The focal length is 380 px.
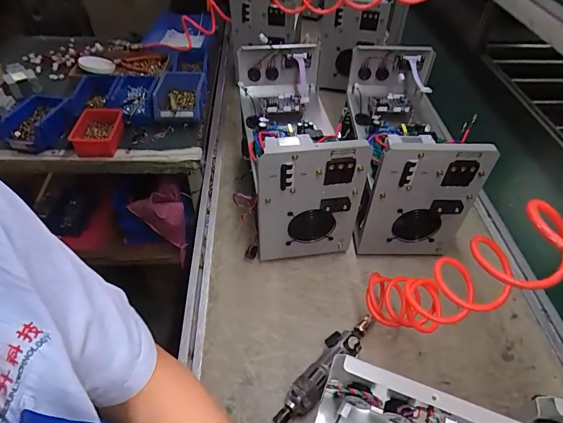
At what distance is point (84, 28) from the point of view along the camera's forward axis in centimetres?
208.2

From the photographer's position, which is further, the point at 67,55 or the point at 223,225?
the point at 67,55

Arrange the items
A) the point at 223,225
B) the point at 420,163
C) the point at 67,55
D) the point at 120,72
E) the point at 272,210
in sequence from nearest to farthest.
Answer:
the point at 420,163, the point at 272,210, the point at 223,225, the point at 120,72, the point at 67,55

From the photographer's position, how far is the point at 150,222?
41.87 inches

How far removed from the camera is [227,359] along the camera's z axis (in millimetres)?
621

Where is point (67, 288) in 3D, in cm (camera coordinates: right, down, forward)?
(-14.2, 5.1, 25.2)

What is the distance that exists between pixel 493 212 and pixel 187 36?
1123 millimetres

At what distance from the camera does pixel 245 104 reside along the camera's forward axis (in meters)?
0.87

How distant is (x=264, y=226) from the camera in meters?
0.68

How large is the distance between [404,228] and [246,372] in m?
0.38

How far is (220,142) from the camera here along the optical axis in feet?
3.45

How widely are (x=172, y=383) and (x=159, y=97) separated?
0.88 metres

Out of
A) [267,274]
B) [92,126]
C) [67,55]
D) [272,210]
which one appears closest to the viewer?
[272,210]

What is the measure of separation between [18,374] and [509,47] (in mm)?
1819

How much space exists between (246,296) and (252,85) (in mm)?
471

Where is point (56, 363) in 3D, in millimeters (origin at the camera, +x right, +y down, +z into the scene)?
(-137, 92, 231)

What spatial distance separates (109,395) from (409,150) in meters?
0.49

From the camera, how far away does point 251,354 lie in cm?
62.7

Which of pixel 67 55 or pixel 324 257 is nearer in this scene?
pixel 324 257

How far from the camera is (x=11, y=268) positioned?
21.8cm

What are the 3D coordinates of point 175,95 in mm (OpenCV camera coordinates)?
(-304, -333, 1083)

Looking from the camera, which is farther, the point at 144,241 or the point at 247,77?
the point at 144,241

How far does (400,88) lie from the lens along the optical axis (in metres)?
0.88
